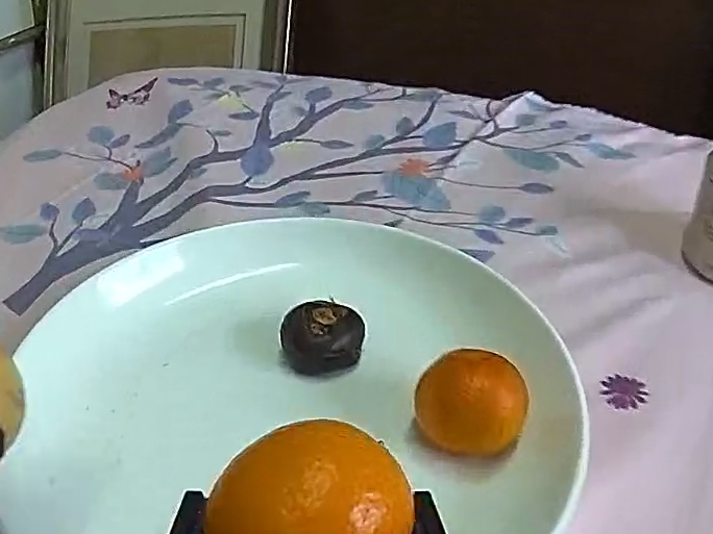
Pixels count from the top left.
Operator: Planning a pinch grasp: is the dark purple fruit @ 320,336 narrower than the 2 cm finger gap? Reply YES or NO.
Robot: NO
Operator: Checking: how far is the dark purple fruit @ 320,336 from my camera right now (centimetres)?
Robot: 29.8 cm
